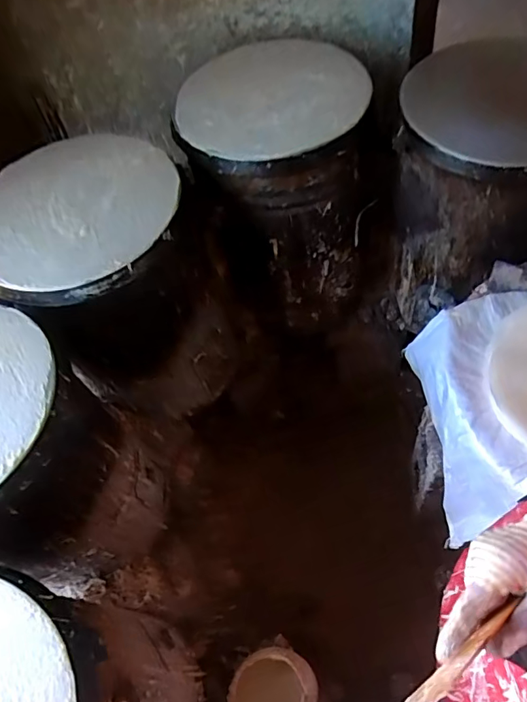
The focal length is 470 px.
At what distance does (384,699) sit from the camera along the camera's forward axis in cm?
94.5

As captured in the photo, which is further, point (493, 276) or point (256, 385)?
point (256, 385)

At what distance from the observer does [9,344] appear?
2.556 feet

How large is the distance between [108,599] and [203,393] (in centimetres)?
49.6

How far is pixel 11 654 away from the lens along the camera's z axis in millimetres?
502

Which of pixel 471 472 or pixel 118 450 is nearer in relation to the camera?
pixel 471 472

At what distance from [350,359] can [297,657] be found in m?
0.893

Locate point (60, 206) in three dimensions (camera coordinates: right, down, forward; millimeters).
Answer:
(-330, -223, 910)

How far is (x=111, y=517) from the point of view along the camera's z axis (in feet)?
2.832

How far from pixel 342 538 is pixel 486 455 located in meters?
0.866

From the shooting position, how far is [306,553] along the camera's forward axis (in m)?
1.469

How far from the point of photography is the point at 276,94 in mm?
1044

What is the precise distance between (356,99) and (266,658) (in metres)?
1.061

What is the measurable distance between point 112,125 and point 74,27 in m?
0.214

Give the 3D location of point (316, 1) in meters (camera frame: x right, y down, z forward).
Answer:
(0.133, -0.743, 1.217)

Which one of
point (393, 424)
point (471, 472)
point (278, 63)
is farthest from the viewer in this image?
point (393, 424)

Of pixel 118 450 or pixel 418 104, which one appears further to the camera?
pixel 418 104

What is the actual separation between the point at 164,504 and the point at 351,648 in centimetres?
62.6

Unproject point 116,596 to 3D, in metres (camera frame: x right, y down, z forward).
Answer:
(-0.302, 0.506, 0.926)

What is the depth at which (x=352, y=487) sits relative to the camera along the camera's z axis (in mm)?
1522

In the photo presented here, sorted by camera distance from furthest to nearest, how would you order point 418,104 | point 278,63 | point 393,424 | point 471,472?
point 393,424, point 278,63, point 418,104, point 471,472

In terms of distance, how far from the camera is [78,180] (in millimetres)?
929

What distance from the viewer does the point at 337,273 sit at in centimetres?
116.5
